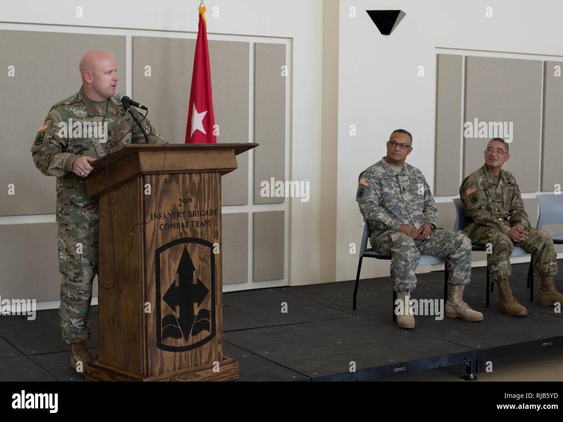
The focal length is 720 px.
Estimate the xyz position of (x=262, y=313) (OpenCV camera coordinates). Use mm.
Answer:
(-130, 697, 4930)

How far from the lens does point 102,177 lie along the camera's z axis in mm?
3264

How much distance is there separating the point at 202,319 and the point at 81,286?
27.5 inches

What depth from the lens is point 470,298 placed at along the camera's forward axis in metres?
5.35

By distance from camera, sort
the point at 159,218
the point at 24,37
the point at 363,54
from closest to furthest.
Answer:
1. the point at 159,218
2. the point at 24,37
3. the point at 363,54

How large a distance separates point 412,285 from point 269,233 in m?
1.54

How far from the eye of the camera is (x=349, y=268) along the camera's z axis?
6013 millimetres

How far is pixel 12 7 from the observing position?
463 centimetres

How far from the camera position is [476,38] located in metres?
6.47

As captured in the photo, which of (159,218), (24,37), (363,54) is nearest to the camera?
(159,218)

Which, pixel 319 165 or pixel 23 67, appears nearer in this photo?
pixel 23 67

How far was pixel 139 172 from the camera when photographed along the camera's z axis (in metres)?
3.01

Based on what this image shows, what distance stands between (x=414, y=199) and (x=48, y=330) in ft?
8.21

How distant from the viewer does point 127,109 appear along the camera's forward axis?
3.23 metres

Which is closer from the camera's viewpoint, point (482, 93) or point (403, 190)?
point (403, 190)

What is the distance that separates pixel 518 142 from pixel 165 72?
352 cm

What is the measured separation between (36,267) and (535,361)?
3280mm

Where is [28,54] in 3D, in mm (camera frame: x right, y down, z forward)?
(-1648, -1021, 4719)

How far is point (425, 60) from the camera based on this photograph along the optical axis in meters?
6.18

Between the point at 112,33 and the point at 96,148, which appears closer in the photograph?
the point at 96,148

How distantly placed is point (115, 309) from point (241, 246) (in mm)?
2392

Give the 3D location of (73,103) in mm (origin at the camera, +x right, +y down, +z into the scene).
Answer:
(-1005, -520, 3499)

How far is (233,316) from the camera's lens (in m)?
4.83
